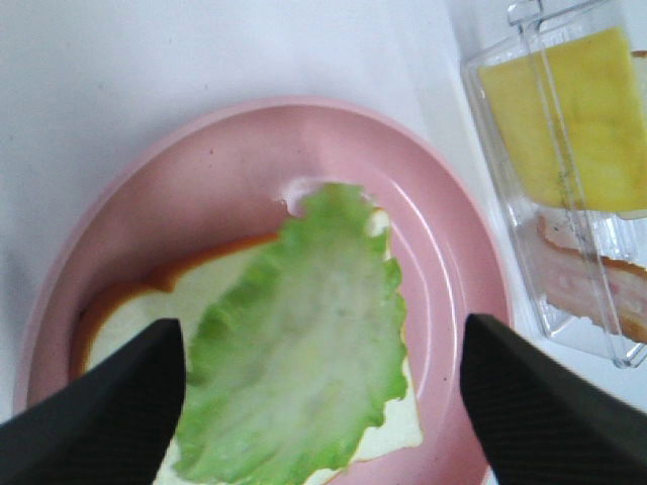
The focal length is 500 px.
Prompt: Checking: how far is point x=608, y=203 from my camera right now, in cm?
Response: 23.6

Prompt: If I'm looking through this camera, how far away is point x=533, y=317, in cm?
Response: 30.7

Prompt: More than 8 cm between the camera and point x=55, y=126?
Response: yes

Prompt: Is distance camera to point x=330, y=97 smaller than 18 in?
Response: yes

